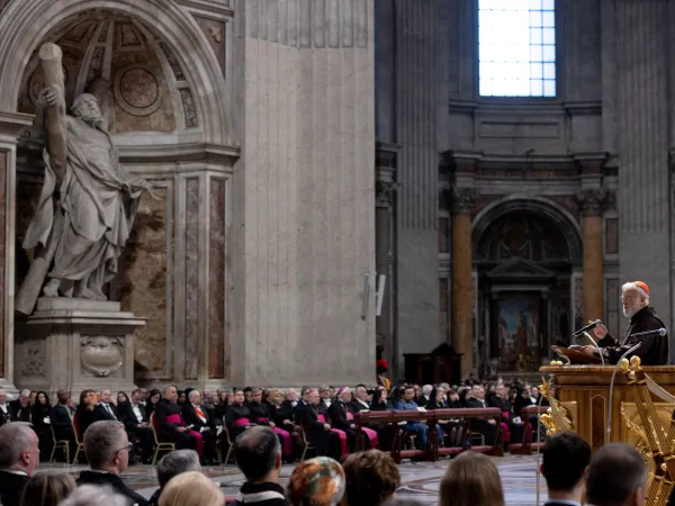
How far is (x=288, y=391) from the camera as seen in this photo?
18.1 m

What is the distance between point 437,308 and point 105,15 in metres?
11.9

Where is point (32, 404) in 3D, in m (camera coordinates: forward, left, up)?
(16.56, 3.69, -1.83)

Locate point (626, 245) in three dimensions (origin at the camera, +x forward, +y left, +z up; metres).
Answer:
(28.59, -6.02, 0.15)

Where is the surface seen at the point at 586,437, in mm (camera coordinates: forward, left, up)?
(8963, -1631, -1211)

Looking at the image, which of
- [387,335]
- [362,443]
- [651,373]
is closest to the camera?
[651,373]

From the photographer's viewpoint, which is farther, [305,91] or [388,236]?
[388,236]

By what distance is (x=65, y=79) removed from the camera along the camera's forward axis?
18.8 m

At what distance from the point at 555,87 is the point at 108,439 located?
25.6 m

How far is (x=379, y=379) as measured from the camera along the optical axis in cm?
2281

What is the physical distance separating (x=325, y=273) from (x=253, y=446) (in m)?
14.2

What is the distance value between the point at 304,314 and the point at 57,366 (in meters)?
3.74

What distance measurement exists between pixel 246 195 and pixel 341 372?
289 cm

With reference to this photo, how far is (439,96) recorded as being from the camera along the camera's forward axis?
28.8 meters

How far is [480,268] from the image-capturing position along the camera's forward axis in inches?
1168

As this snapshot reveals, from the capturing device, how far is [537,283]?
1173 inches

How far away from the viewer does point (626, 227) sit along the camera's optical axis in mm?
28634

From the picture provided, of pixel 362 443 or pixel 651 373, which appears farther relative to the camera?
pixel 362 443

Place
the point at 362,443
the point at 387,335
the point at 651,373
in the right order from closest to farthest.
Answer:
the point at 651,373 → the point at 362,443 → the point at 387,335

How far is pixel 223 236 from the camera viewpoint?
63.1 feet

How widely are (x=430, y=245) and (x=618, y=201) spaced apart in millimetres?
4141

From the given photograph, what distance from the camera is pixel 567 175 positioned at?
97.2 feet
